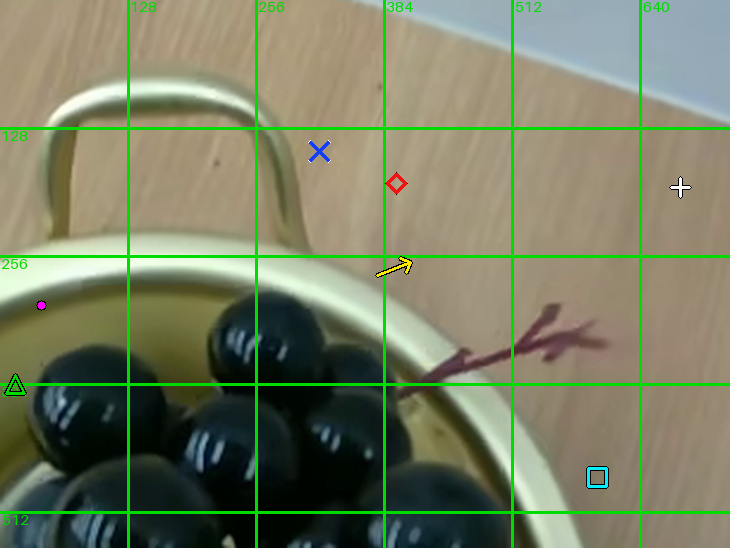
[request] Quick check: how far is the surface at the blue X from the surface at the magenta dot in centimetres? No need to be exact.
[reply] Just about 12 centimetres.
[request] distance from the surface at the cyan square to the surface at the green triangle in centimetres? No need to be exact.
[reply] Best guess: 15 centimetres.
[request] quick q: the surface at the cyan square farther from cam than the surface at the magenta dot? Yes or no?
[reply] Yes.
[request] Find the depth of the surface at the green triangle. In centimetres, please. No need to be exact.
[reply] Somewhere near 20 centimetres.
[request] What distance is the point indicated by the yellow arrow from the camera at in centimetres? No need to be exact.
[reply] The depth is 27 centimetres.
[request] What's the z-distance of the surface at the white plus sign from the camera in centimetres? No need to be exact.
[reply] It's roughly 29 centimetres from the lens.
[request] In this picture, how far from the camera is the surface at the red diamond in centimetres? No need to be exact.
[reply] Somewhere near 28 centimetres.
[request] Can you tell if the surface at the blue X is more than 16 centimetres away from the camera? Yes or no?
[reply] Yes.
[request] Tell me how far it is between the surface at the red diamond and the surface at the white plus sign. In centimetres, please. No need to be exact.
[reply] They're about 8 centimetres apart.
